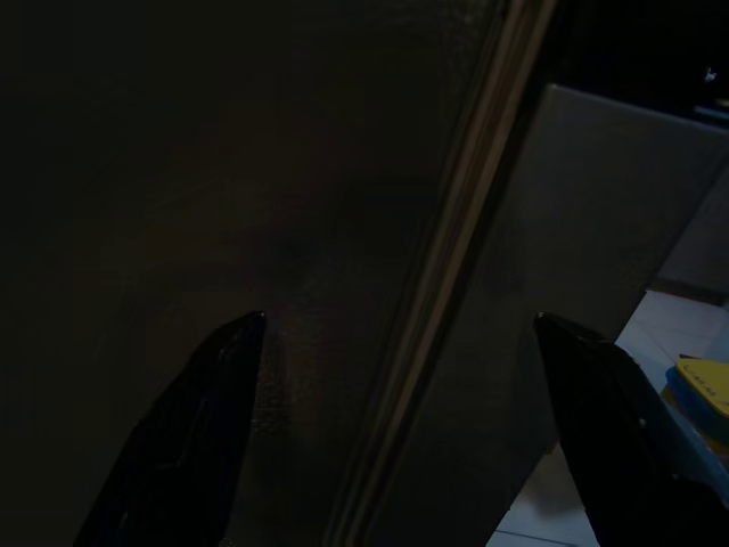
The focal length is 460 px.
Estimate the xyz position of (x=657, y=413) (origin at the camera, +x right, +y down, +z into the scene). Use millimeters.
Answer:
(45, 22, 70)

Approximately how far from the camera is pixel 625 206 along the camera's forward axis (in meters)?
0.105

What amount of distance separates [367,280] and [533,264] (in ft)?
0.140

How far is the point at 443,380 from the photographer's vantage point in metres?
0.128

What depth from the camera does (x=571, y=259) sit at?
0.111m

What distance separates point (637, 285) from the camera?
0.379 feet

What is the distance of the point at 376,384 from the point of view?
0.138 meters

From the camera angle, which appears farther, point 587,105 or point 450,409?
point 450,409

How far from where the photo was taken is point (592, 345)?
8.6cm

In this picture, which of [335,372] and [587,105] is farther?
[335,372]

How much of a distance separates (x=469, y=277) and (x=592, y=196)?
34mm

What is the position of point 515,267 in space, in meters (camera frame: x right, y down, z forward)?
(0.037, -0.002, 0.112)

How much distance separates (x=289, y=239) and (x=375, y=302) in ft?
0.096

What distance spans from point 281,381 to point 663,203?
11.2 cm

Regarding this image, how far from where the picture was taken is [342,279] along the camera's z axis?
122 millimetres

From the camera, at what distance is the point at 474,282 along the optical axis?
0.375 feet

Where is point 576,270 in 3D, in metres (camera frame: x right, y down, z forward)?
(0.052, -0.001, 0.113)

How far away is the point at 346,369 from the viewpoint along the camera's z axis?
0.450 ft

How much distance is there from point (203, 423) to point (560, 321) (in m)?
0.074
